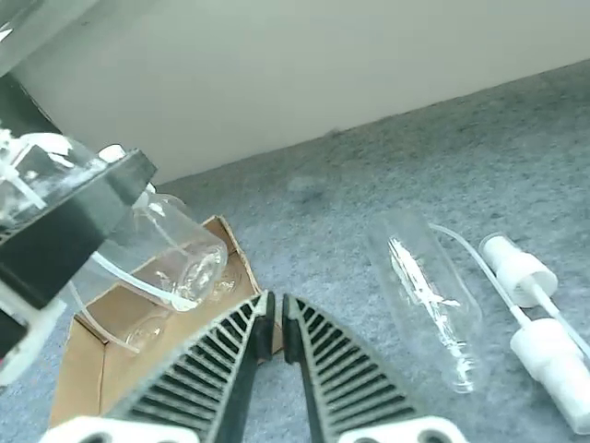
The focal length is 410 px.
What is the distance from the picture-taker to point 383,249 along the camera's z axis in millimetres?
293

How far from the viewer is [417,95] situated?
0.42 m

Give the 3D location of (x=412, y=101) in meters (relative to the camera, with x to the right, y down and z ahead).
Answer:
(0.111, -0.124, 0.429)

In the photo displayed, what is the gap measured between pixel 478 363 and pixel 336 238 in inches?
6.00

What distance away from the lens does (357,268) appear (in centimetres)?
29.2

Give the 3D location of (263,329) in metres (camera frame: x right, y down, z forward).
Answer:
(-0.012, 0.031, 0.119)

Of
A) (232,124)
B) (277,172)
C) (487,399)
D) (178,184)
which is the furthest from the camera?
(178,184)

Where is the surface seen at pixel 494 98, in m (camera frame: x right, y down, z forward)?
(0.168, -0.110, 0.371)

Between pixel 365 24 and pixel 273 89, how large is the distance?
13.1 centimetres

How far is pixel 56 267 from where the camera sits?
0.13 m

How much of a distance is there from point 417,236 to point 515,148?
0.337 ft

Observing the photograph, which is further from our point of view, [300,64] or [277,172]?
[277,172]

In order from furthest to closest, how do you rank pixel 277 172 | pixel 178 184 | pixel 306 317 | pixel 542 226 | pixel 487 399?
1. pixel 178 184
2. pixel 277 172
3. pixel 542 226
4. pixel 487 399
5. pixel 306 317

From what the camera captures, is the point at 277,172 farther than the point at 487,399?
Yes

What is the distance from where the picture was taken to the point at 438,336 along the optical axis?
0.724 feet

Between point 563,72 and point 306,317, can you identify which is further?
point 563,72

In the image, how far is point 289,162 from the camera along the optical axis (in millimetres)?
483

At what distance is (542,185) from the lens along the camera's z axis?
266 mm

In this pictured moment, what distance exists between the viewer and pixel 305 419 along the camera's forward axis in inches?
8.72

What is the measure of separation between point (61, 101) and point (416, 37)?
1.706 ft

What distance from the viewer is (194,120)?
55.3 cm

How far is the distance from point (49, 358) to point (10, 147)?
340mm

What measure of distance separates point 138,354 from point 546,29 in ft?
1.41
